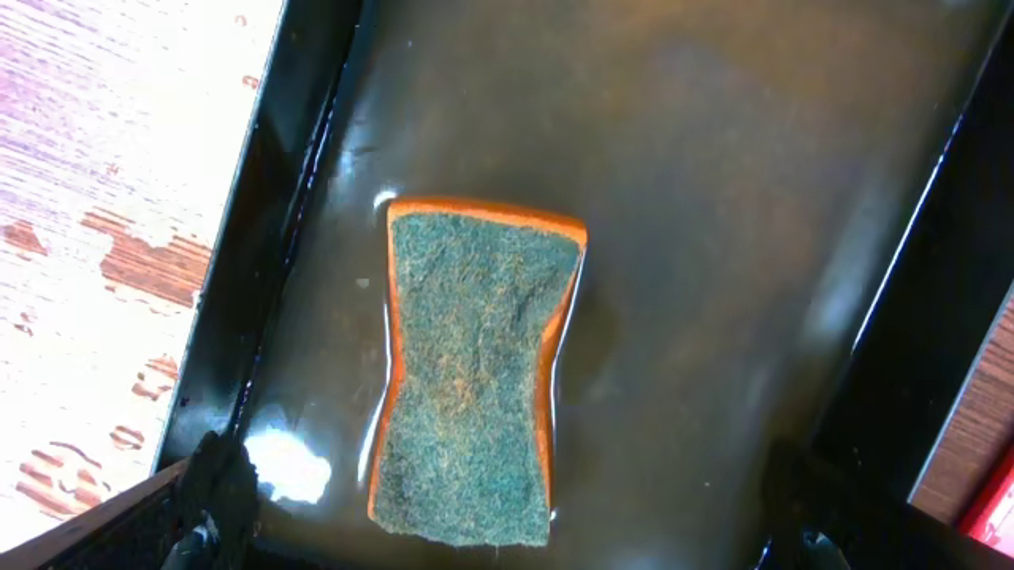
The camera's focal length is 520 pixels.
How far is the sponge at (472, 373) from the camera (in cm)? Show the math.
Actual span ≈ 4.2 cm
Endpoints: (389, 365), (551, 382)
Span in the image = √((551 − 389)² + (382 − 365)²) = 163 px
Distance from the camera = focal length × actual span / span in the image = 520 × 4.2 / 163 = 13.4 cm
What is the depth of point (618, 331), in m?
0.16
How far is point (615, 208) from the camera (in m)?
0.16
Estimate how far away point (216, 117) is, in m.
0.15
